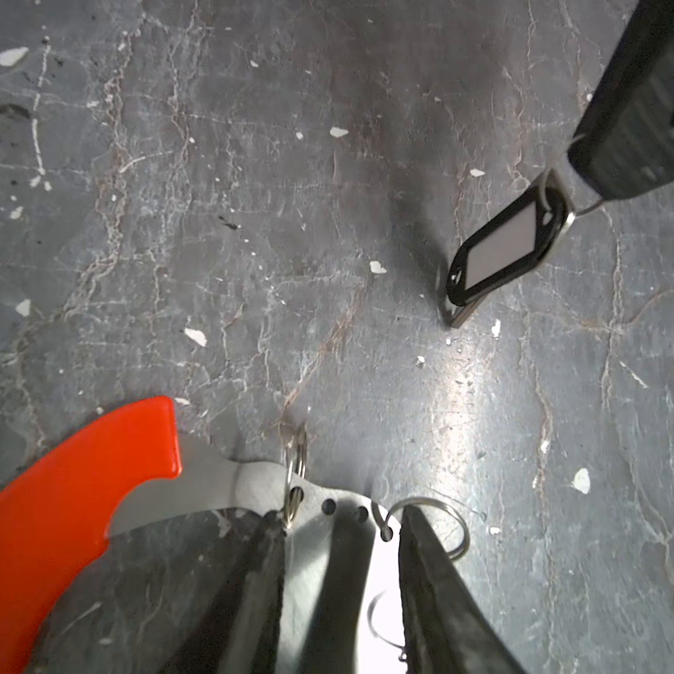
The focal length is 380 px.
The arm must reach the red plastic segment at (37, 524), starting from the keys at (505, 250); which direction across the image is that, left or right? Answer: Left.
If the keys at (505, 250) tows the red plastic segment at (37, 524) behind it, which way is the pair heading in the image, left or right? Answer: Right.
